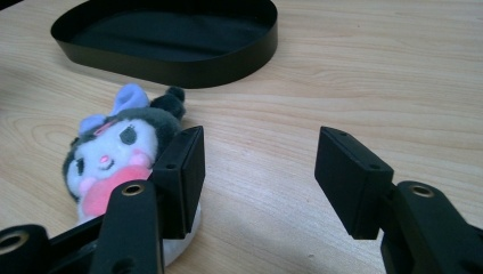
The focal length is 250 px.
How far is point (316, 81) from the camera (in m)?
0.222
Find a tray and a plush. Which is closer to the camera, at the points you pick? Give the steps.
Tray: pixel (188, 69), depth ≈ 21.9 cm
Plush: pixel (120, 148), depth ≈ 13.2 cm
Compare the depths: 13.2 < 21.9
Closer to the camera: plush
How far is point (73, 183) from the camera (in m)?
0.134
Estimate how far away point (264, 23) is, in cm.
29.8
